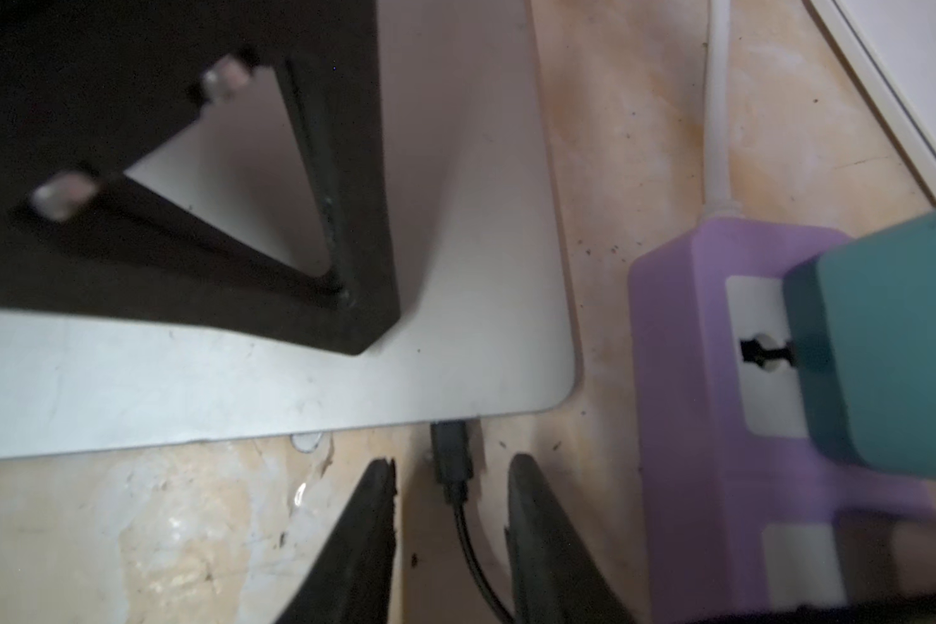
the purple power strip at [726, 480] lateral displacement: 2.3 inches right
